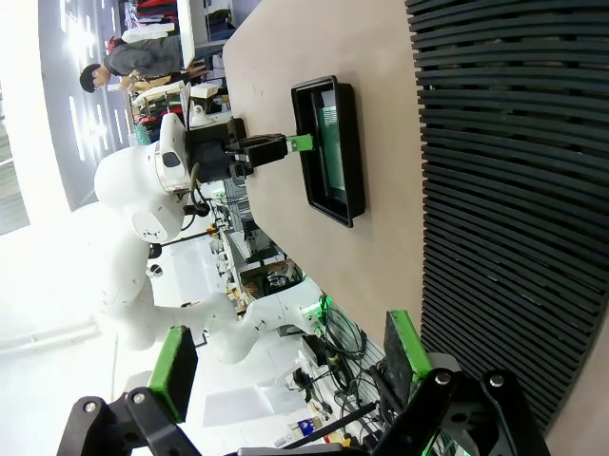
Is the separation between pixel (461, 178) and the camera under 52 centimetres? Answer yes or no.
yes
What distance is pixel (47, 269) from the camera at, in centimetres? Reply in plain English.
The z-distance from the camera to pixel (47, 269) is 335.0 centimetres.
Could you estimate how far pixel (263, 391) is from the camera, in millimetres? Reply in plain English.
The z-distance from the camera to pixel (263, 391) is 1424 millimetres.
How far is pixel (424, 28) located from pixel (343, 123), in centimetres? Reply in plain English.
From pixel (424, 28) to pixel (343, 123) it is 17.8 centimetres.
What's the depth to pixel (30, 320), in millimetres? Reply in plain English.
The estimated depth of pixel (30, 320) from the camera is 3344 millimetres.
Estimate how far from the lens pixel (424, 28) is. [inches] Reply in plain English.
The z-distance from the camera to pixel (424, 28) is 9.1 inches.
